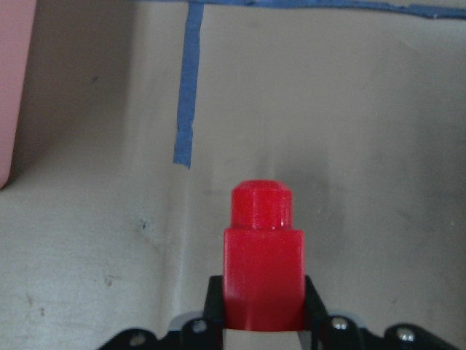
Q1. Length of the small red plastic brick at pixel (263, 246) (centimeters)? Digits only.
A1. 5.9

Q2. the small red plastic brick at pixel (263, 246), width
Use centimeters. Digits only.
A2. 3.1

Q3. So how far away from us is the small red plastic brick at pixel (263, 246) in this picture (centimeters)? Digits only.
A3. 13.3

